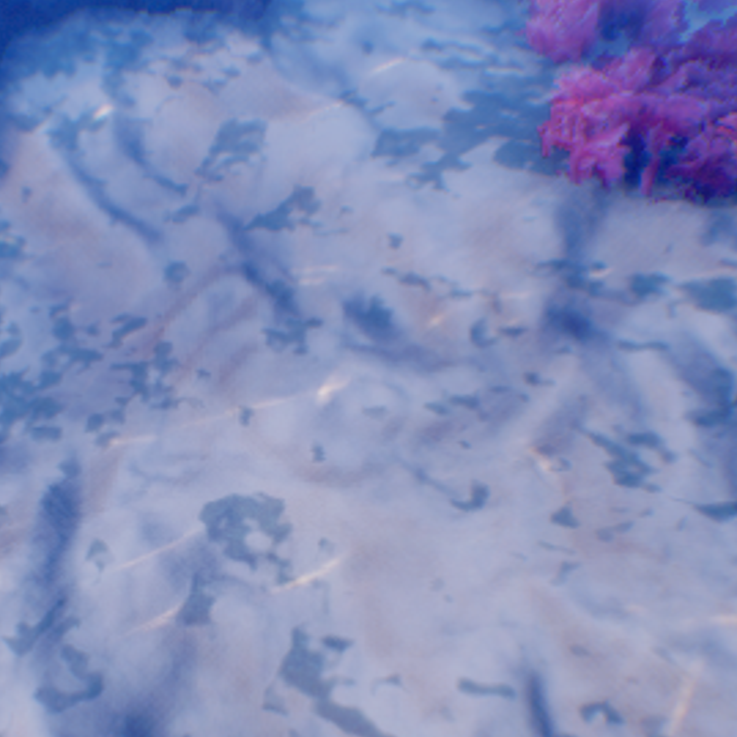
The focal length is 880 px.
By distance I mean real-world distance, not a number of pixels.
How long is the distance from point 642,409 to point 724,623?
1.04 m

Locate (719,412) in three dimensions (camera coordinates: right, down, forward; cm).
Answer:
(142, 23, 401)

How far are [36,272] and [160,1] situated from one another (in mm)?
2480

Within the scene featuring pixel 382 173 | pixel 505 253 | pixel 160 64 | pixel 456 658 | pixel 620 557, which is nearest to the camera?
pixel 456 658

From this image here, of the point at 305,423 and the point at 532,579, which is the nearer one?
the point at 532,579

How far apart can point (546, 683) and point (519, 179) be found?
3.01m

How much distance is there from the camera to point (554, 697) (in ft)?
10.5

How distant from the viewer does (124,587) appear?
3750 millimetres

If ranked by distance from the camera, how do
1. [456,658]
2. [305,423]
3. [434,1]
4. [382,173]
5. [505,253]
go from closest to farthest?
[456,658] → [305,423] → [505,253] → [382,173] → [434,1]

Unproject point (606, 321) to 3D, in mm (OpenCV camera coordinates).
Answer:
(1066, -171, 4456)

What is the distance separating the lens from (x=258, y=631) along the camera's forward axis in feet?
11.5

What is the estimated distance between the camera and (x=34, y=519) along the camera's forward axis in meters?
4.10

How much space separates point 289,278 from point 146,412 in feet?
3.72

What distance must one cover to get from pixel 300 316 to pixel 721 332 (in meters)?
1.98

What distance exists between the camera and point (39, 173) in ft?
19.4

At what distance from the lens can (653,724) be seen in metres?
3.09

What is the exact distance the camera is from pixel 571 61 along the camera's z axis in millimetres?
6408

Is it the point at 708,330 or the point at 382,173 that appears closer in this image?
the point at 708,330

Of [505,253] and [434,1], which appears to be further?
[434,1]

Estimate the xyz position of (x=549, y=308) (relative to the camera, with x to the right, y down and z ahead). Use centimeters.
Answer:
(83, -25, 457)

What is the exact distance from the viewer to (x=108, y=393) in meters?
4.63

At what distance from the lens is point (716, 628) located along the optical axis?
10.9 ft

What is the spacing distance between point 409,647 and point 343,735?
17.1 inches
